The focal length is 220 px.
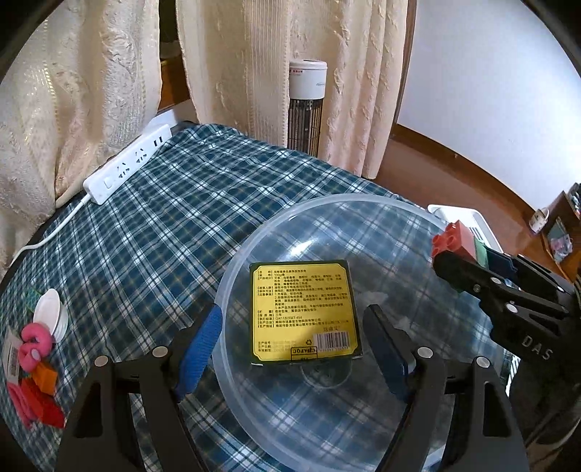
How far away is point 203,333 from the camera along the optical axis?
0.301 feet

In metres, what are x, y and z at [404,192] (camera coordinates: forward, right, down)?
(1.440, 0.820, -0.388)

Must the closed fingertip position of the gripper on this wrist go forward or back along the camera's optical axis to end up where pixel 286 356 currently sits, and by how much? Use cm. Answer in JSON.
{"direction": "back", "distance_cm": 2.0}

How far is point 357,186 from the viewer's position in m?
0.255

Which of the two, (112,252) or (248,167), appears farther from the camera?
(248,167)

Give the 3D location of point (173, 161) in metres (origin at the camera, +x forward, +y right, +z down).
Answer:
(0.303, -0.188, -0.135)

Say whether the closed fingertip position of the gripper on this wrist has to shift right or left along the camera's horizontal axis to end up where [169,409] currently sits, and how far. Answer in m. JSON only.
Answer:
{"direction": "left", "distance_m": 0.035}

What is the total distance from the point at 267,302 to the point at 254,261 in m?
0.042

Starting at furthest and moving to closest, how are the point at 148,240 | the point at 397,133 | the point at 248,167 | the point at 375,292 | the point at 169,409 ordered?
the point at 397,133, the point at 248,167, the point at 148,240, the point at 375,292, the point at 169,409

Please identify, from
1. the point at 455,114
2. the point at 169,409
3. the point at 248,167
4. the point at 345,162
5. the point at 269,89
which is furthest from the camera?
the point at 455,114

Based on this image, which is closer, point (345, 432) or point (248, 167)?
point (345, 432)

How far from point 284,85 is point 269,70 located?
0.045m

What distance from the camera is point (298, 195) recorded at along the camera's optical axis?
0.242 meters

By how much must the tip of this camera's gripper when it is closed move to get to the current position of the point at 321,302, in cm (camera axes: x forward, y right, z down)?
(0.0, 1.8, -0.1)

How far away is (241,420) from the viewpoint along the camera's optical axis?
0.298 ft

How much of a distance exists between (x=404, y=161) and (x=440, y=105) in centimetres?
79.5

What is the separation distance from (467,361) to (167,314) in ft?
0.842

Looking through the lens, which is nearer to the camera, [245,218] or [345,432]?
[345,432]

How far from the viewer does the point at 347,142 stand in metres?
1.036

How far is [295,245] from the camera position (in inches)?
7.81

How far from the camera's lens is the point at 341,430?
0.357ft

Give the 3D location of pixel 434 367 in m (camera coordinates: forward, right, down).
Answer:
(0.060, 0.052, 0.044)

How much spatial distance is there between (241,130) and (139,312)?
450 mm

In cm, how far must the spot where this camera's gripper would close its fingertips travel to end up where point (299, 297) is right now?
0.6

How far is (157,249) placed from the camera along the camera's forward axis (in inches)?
7.69

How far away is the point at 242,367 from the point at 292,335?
53 mm

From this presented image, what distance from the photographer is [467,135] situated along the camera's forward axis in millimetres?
1517
